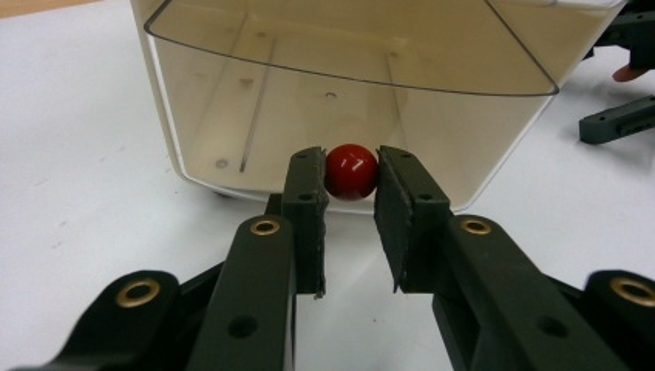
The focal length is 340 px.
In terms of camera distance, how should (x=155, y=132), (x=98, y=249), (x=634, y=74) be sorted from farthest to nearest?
(x=634, y=74)
(x=155, y=132)
(x=98, y=249)

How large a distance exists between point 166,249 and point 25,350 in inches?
1.95

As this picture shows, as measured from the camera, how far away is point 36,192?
0.14 meters

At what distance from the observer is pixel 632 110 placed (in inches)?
8.31

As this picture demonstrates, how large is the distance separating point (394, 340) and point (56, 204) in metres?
0.15

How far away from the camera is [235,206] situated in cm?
15.5

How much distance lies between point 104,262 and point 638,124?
0.31 metres

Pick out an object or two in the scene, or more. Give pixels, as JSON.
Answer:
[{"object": "bottom drawer", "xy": [232, 132]}]

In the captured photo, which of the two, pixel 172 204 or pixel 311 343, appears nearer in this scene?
pixel 311 343

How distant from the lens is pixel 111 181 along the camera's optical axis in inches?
6.00

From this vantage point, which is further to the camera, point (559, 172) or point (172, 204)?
point (559, 172)

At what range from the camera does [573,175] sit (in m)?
0.21

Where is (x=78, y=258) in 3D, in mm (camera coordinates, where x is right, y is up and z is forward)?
(-95, -28, 127)

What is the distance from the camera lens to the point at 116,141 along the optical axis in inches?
6.67

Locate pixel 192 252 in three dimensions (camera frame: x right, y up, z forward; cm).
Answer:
(-5.4, -2.8, 13.6)

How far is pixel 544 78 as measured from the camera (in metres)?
0.11

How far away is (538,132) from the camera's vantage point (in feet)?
0.78

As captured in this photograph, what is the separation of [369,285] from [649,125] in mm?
221
